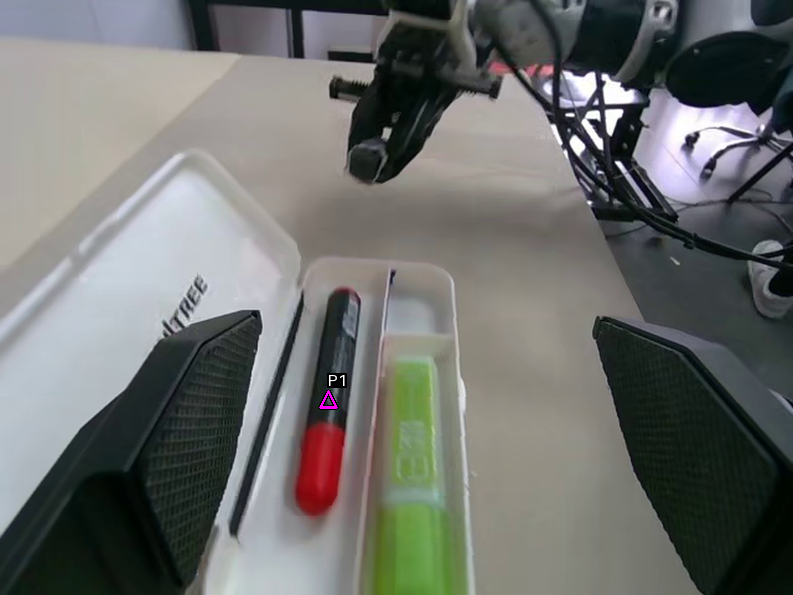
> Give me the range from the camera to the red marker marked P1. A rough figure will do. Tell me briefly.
About 22cm from the camera.
